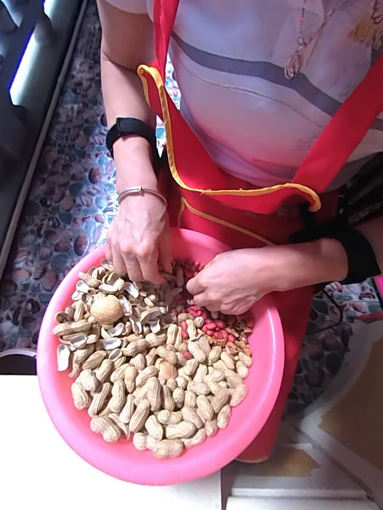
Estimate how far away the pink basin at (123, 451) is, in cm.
29.7
